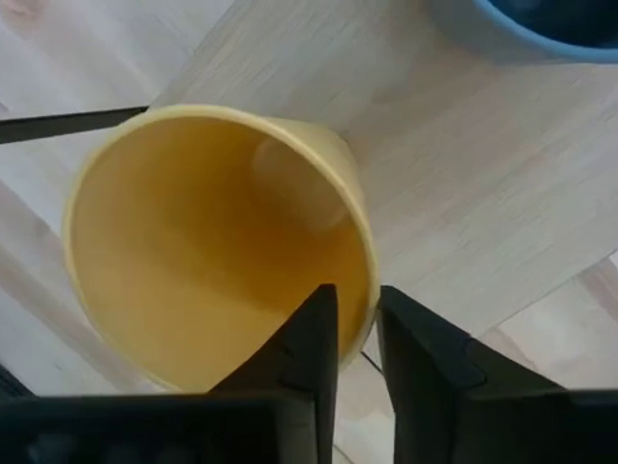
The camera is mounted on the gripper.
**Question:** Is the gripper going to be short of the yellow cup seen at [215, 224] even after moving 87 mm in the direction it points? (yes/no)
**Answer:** No

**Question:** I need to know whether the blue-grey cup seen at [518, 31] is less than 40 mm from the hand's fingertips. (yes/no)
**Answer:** No

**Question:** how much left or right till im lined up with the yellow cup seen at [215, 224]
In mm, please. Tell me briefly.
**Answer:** Roughly 54 mm left for the yellow cup seen at [215, 224].

